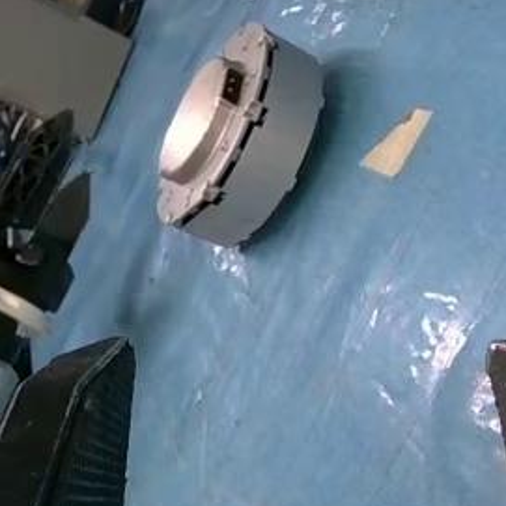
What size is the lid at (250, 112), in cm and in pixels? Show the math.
True size ≈ 8.5 cm
Opposite edges: (196, 235), (283, 39)
Apparent size = √((283 − 196)² + (235 − 39)²) = 214 px
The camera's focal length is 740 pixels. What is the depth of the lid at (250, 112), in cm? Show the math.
Depth = focal length × true size ÷ apparent size = 740 × 8.5 ÷ 214 = 29.4 cm
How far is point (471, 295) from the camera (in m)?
0.196
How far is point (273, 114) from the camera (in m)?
0.281
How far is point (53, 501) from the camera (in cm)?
6.6
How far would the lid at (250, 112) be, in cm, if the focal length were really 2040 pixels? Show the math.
Depth = focal length × true size ÷ apparent size = 2040 × 8.5 ÷ 214 = 81.0 cm
